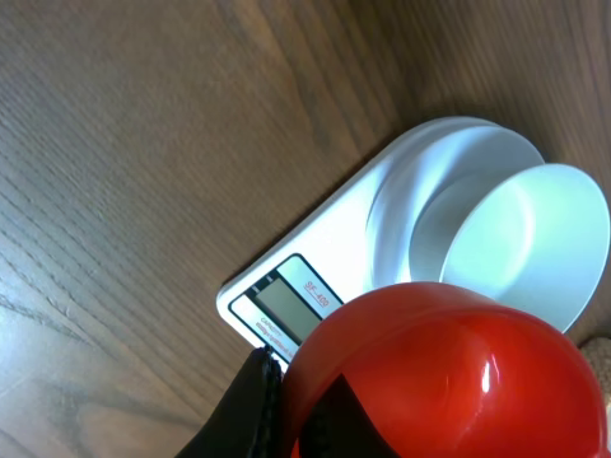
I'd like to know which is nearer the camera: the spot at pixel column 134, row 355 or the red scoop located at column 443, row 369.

The red scoop located at column 443, row 369.

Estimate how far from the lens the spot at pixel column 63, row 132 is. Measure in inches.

8.0 inches.

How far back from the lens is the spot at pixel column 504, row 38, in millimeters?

277 millimeters.

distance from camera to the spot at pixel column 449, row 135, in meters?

0.242 meters.

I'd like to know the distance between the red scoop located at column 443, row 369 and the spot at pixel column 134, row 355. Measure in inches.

8.2 inches.

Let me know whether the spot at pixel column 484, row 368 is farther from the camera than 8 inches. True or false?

False.

